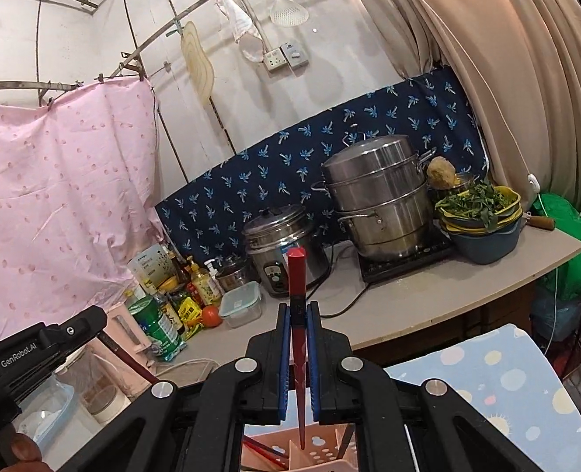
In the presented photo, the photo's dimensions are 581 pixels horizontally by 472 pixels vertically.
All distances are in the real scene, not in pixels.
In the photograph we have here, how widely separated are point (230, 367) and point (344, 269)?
872mm

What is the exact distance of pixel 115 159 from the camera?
93.9 centimetres

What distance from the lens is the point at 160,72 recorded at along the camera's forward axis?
1.084 meters

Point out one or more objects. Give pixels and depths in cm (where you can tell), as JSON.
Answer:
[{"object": "blue spotted cloth", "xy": [493, 389], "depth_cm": 29.0}, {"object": "bright red chopstick", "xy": [297, 301]}]

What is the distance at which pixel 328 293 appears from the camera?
800 millimetres

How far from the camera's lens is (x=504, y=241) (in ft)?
1.677

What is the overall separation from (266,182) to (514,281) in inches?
36.28

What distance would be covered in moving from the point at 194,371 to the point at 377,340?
1.559 ft

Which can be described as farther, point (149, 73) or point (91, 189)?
point (149, 73)

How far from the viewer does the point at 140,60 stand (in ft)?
3.472

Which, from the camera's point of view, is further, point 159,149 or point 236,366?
point 159,149

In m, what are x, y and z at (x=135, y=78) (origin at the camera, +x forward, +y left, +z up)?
(0.996, 0.761, 0.774)

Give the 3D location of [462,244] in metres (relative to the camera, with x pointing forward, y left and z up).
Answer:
(0.588, -0.436, -0.018)

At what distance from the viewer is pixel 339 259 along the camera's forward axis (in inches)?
39.86

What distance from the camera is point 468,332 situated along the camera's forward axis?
0.632m

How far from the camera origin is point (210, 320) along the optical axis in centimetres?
89.0

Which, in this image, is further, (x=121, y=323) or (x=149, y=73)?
(x=149, y=73)

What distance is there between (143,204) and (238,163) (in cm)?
47.6
